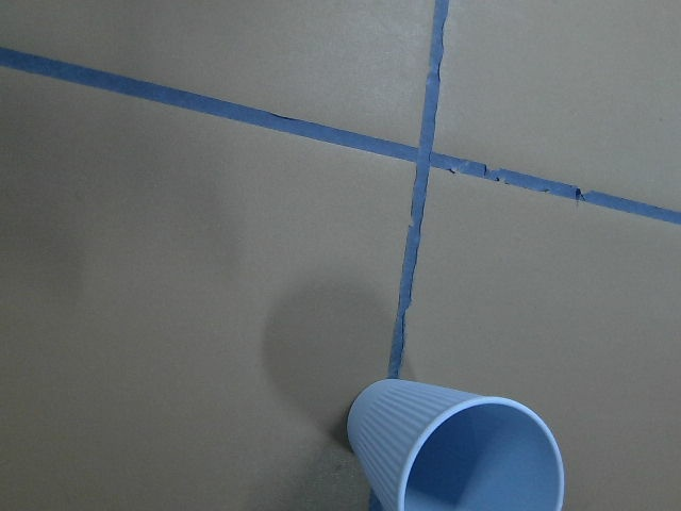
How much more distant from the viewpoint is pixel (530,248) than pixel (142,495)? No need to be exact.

8 cm

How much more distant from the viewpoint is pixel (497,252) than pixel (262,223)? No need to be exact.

5 cm

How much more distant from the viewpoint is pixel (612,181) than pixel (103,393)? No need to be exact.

11 cm

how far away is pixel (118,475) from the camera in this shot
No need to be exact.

27 cm

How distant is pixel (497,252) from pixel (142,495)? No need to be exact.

27 cm

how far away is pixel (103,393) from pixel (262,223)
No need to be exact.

13 cm

